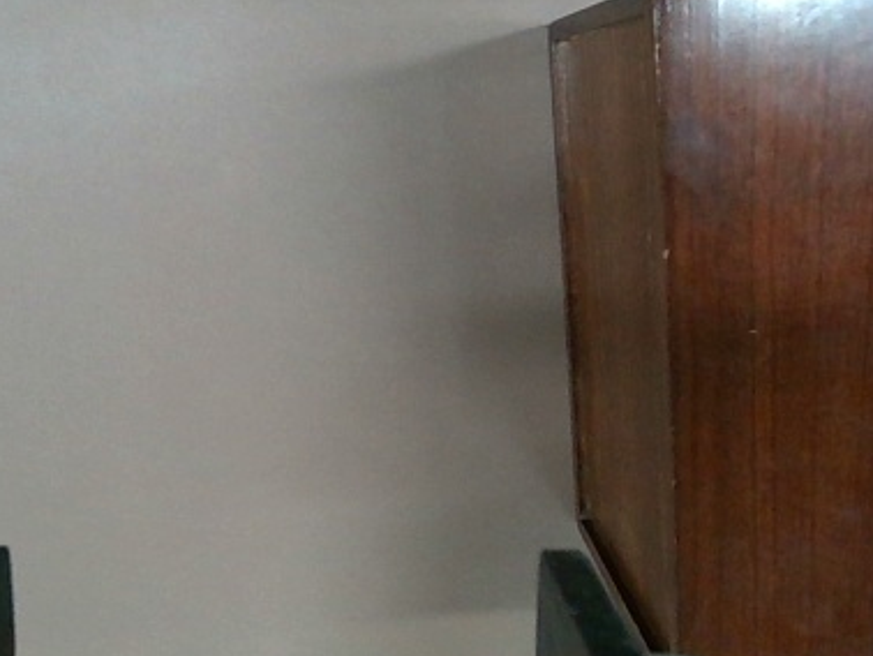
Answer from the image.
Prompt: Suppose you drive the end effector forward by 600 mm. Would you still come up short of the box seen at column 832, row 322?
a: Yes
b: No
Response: b

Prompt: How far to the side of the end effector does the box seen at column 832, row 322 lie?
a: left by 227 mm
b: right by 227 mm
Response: b

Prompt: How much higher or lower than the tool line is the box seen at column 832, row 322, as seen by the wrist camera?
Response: Up by 16 mm.

